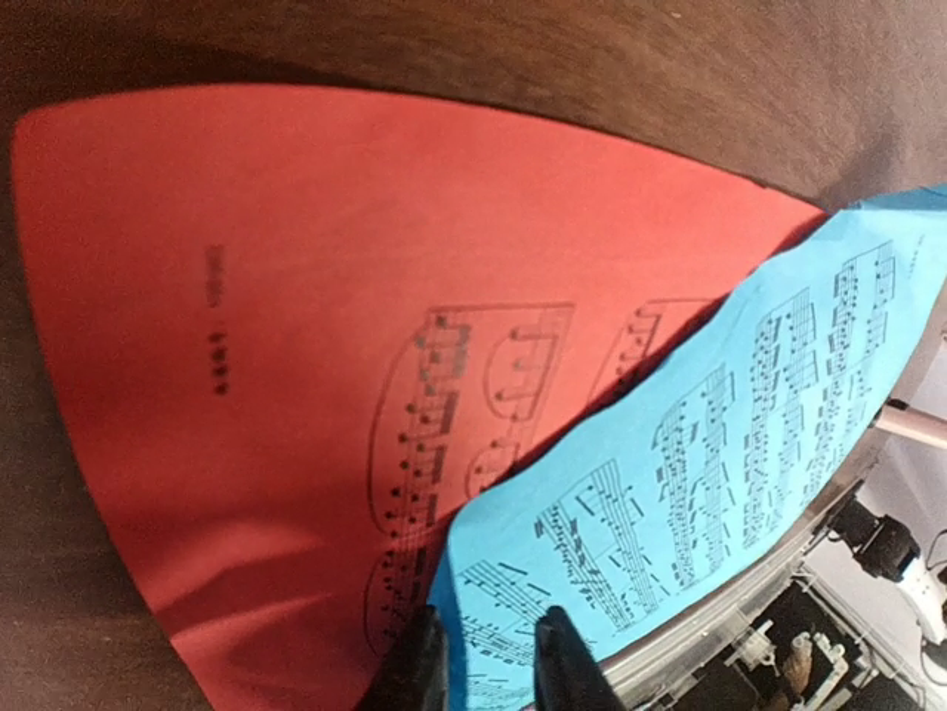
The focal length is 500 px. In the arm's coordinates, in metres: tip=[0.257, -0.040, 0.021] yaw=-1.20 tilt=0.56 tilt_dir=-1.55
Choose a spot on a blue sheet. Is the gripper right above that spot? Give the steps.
Blue sheet: at (666, 495)
Spot straight below the gripper: (451, 568)
Gap right in the picture ≈ 0.070 m
Gap up in the picture ≈ -0.014 m, after correcting for the viewing angle (in raw pixels, the point is above the landing spot)
Picture right, in the arm's axes = (cos(yaw), sin(yaw)) = (cos(-1.20), sin(-1.20)) = (0.362, -0.932)
Picture up, in the arm's axes = (-sin(yaw), cos(yaw)) = (0.932, 0.362)
Move = gap right × picture right + gap up × picture up = 0.070 × (0.362, -0.932) + (-0.014) × (0.932, 0.362) = (0.012, -0.070) m
New position = tip + move = (0.257, -0.040) + (0.012, -0.070) = (0.269, -0.110) m
Length of the move = √(0.012² + (-0.070)²) = 0.071 m
Lined up (within 0.02 m)? 0.071 ≥ 0.02, so no
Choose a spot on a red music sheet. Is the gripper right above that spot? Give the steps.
Red music sheet: at (323, 307)
Spot straight below the gripper: (451, 568)
Gap right in the picture ≈ -0.015 m
Gap up in the picture ≈ 0.069 m
Picture right, in the arm's axes = (cos(yaw), sin(yaw)) = (cos(-1.20), sin(-1.20)) = (0.362, -0.932)
Picture up, in the arm's axes = (-sin(yaw), cos(yaw)) = (0.932, 0.362)
Move = gap right × picture right + gap up × picture up = -0.015 × (0.362, -0.932) + 0.069 × (0.932, 0.362) = (0.059, 0.039) m
New position = tip + move = (0.257, -0.040) + (0.059, 0.039) = (0.316, -0.001) m
Length of the move = √(0.059² + 0.039²) = 0.071 m
Lined up (within 0.02 m)? 0.071 ≥ 0.02, so no
